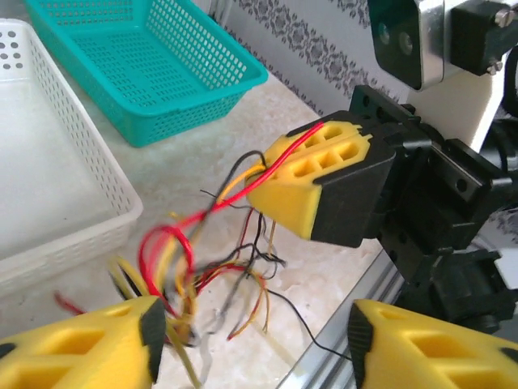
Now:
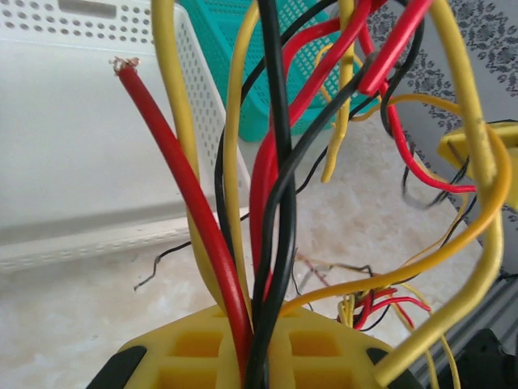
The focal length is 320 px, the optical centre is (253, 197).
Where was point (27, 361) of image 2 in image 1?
out of view
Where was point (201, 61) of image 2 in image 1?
[57, 74]
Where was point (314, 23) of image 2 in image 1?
[184, 14]
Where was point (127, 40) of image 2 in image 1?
out of view
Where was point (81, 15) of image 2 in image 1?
out of view
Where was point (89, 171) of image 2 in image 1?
out of view
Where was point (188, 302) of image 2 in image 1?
hidden
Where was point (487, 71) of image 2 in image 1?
[361, 27]
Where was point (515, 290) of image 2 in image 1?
hidden
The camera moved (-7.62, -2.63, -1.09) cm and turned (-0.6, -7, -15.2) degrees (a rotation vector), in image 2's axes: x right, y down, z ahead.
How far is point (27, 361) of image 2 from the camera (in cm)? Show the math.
Same point in image 1: out of view, so can't triangulate
Estimated depth ≈ 27.1 cm
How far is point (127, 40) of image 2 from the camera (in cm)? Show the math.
Same point in image 1: out of view, so can't triangulate
Estimated depth ≈ 46.5 cm
